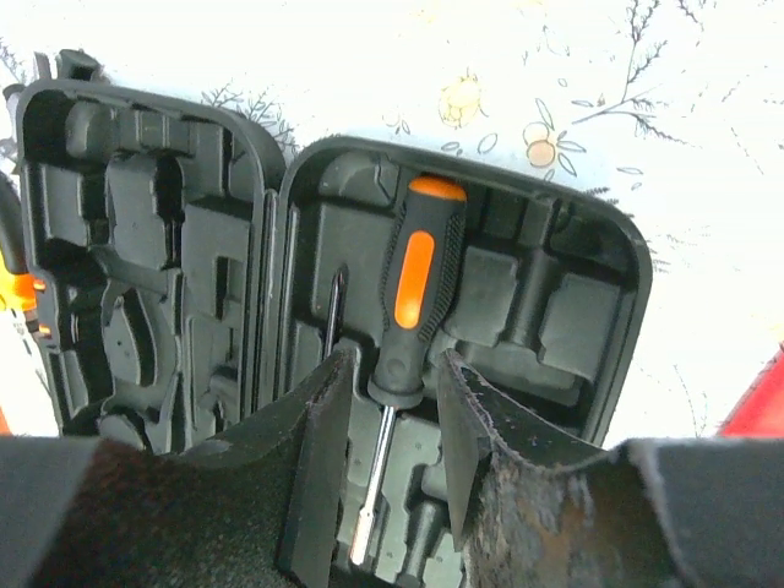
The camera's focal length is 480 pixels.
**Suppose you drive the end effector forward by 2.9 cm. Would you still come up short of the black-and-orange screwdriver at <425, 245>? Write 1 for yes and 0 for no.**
1

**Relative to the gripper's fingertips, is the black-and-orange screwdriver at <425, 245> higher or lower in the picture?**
In the picture, the black-and-orange screwdriver at <425, 245> appears higher than the gripper's fingertips.

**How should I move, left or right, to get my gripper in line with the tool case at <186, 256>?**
I'd say left.

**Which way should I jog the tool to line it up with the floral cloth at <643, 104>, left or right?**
Should be right.

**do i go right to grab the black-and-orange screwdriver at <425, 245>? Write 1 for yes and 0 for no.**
1

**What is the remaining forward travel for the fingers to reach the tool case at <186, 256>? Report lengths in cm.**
8.0 cm from the fingertips.

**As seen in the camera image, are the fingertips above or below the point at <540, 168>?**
The fingertips appear below the point at <540, 168> in the camera image.

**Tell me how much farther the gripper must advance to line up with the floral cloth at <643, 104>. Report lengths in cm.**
About 8.1 cm, forward only.

